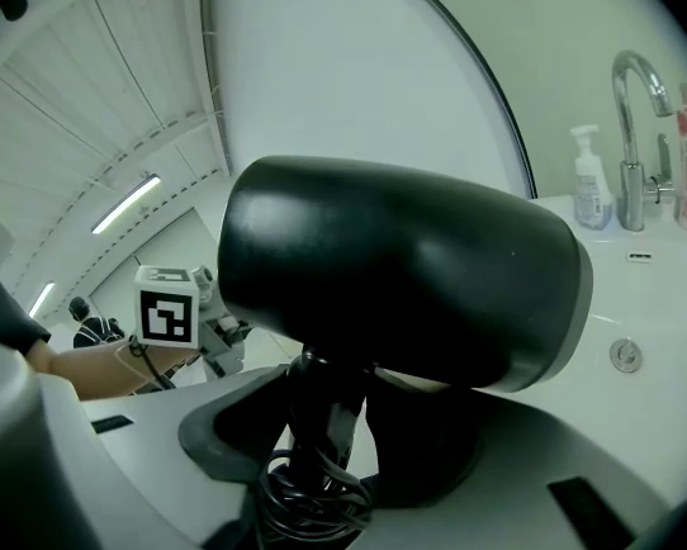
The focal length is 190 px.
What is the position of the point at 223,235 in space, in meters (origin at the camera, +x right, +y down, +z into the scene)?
(-0.055, -0.019, 0.078)

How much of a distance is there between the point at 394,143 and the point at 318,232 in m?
0.62

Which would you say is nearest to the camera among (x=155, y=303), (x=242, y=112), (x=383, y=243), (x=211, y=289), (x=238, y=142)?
(x=383, y=243)

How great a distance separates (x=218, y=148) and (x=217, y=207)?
1.36 m

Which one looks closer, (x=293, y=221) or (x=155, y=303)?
(x=293, y=221)

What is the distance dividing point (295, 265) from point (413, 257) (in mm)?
41

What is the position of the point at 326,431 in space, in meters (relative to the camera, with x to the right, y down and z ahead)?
(-0.008, 0.090, 0.092)

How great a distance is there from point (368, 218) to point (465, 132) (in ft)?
1.65

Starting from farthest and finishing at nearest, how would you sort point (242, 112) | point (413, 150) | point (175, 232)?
point (175, 232), point (242, 112), point (413, 150)

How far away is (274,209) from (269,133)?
1484 mm

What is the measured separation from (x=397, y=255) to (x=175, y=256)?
4642mm

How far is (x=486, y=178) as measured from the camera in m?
0.38

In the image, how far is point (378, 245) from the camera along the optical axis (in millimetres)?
62

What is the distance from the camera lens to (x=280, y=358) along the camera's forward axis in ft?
6.19

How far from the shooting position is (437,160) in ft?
1.48

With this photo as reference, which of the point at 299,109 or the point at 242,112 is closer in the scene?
the point at 299,109

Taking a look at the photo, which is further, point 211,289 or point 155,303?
point 211,289

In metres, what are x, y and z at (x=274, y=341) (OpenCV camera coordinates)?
(-0.741, 0.730, 1.938)

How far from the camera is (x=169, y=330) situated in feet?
0.45

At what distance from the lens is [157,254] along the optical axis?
2973 mm

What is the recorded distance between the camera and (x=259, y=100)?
3.001 feet

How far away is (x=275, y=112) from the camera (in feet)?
2.86

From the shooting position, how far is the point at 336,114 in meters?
0.61
